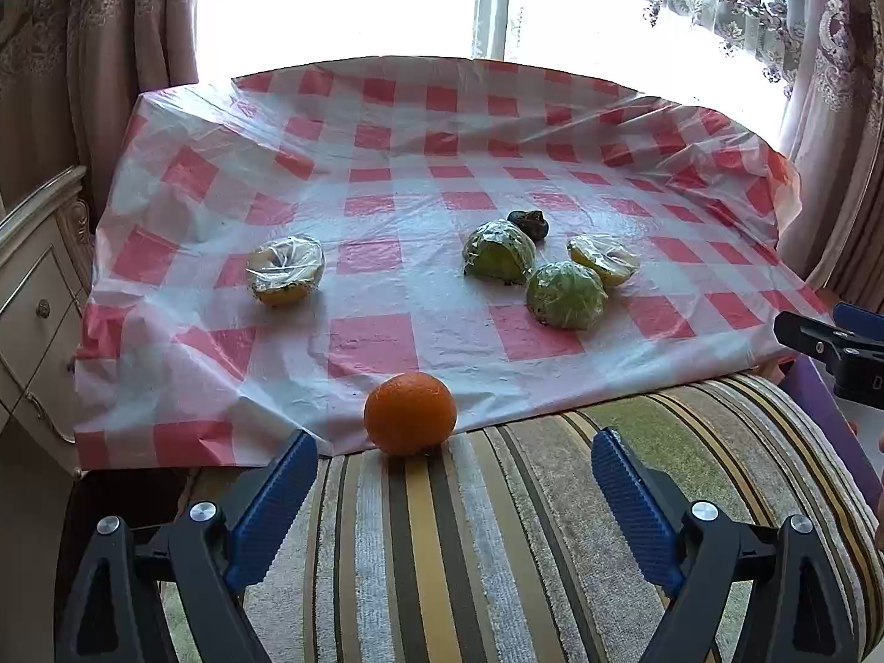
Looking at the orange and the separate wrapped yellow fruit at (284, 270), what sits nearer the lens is the orange.
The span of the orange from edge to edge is 4.4 cm.
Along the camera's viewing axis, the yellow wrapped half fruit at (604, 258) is 29.2 cm out.
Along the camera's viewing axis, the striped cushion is 13.0 cm out.
